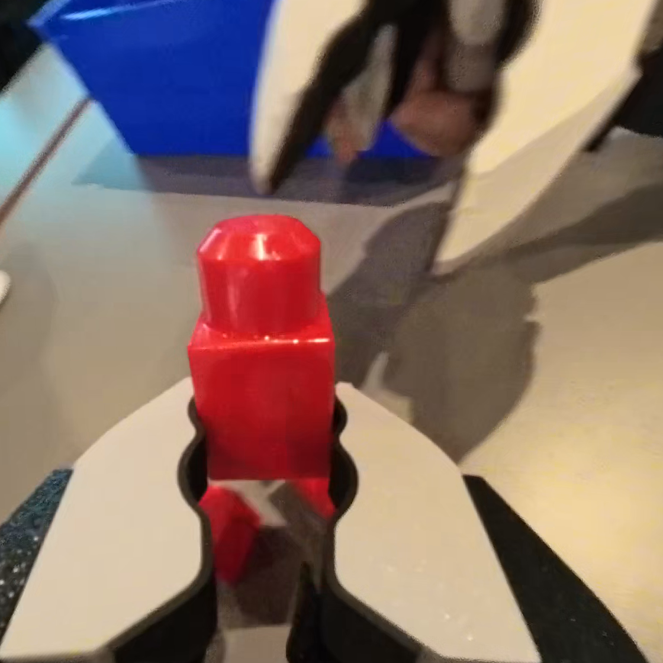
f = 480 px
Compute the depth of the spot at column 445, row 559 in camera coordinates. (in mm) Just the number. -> 74
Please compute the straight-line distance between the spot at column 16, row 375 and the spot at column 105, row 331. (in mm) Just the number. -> 65
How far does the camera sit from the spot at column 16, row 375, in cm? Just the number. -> 28.2
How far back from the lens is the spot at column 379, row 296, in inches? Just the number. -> 10.4
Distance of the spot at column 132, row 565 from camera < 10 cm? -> yep
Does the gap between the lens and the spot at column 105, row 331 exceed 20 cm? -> yep
